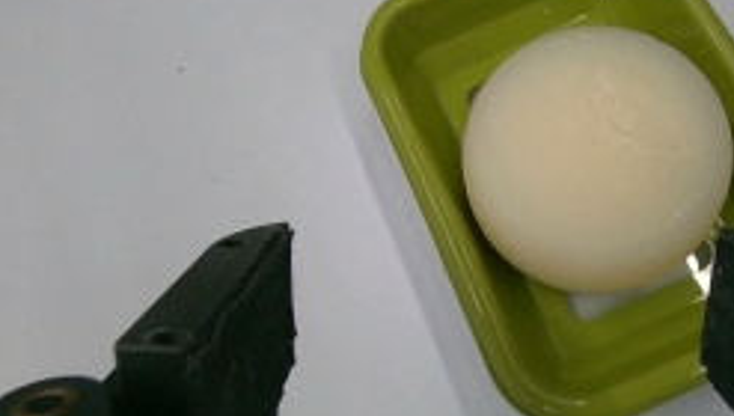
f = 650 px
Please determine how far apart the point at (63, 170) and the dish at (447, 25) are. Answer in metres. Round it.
The distance is about 0.14 m.

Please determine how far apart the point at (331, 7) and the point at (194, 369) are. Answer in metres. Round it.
The distance is about 0.19 m.

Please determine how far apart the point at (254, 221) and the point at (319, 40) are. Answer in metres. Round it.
The distance is about 0.07 m.

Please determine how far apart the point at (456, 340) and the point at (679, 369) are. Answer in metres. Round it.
The distance is about 0.06 m.

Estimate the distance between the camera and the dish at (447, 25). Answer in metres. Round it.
It's 0.19 m away.

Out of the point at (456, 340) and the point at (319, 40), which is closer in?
The point at (456, 340) is closer.

